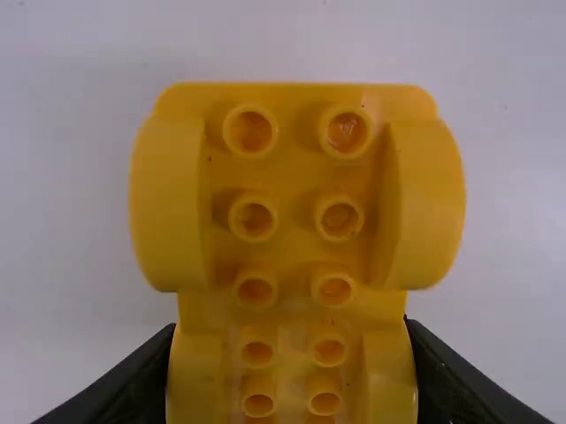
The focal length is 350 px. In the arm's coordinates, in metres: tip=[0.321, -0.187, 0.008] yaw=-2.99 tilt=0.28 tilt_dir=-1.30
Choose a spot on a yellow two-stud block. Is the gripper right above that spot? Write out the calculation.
Yellow two-stud block: pixel (294, 205)
Going straight down, the gripper lands at: (292, 340)
Gap right in the picture ≈ 0.002 m
Gap up in the picture ≈ 0.040 m
Picture right, in the arm's axes = (cos(yaw), sin(yaw)) = (cos(-2.99), sin(-2.99)) = (-0.989, -0.151)
Picture up, in the arm's axes = (-sin(yaw), cos(yaw)) = (0.151, -0.989)
Move = gap right · picture right + gap up · picture up = 0.002 · (-0.989, -0.151) + 0.040 · (0.151, -0.989) = (0.004, -0.040) m
New position = tip + move = (0.321, -0.187) + (0.004, -0.040) = (0.325, -0.227) m
Length of the move = √(0.004² + (-0.040)²) = 0.040 m
Lined up (within 0.02 m)? 0.040 ≥ 0.02, so no
